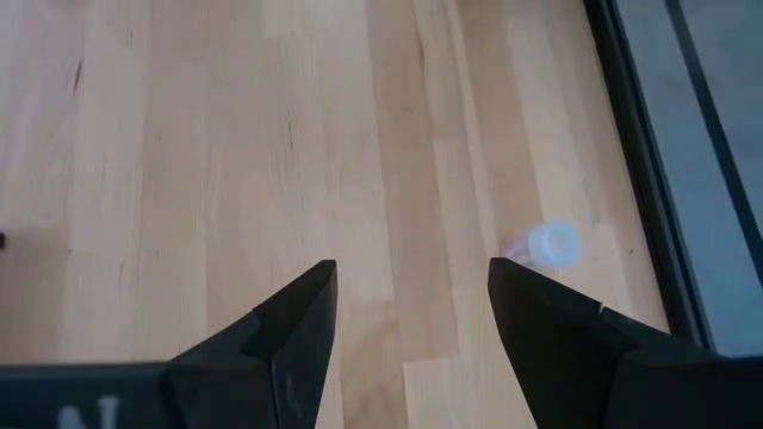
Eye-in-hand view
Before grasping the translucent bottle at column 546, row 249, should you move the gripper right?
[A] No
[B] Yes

B

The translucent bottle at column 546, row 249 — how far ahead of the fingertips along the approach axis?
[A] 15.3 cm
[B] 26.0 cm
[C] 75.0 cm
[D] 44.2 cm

A

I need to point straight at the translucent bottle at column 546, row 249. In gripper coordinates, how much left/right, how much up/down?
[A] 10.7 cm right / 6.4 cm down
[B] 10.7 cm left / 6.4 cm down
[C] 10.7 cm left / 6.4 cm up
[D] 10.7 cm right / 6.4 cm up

A

